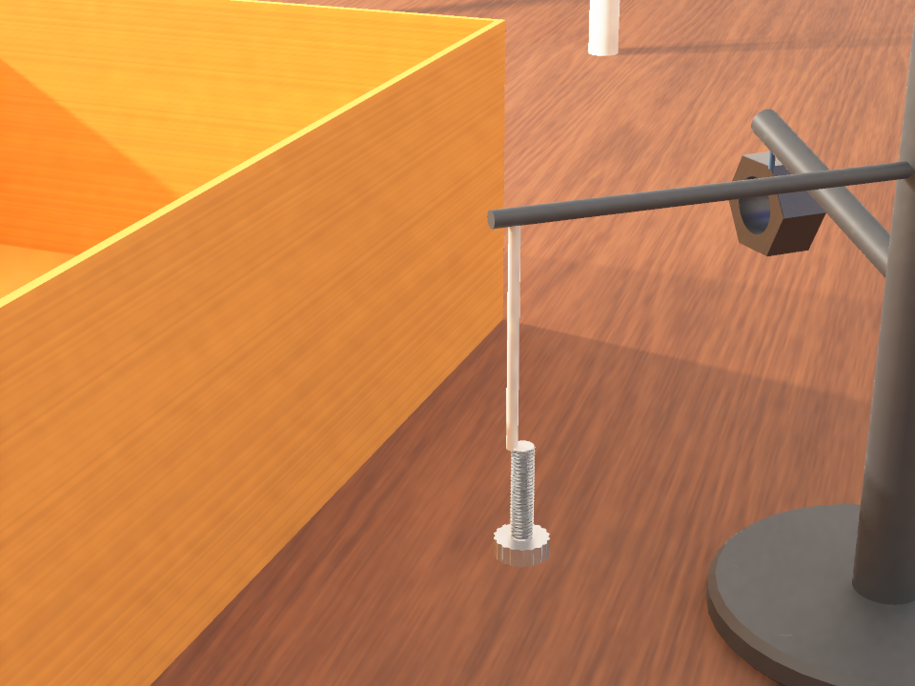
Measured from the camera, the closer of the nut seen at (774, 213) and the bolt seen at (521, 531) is the bolt.
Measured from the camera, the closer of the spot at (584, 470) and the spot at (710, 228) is the spot at (584, 470).
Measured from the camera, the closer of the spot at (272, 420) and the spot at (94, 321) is the spot at (94, 321).
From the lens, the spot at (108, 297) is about 51.5 centimetres away.
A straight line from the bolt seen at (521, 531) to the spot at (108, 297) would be 15.7 centimetres long.
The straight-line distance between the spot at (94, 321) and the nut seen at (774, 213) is 28.6 centimetres.
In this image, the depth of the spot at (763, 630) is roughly 58.5 centimetres.
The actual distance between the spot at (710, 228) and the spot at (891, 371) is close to 48.3 centimetres.
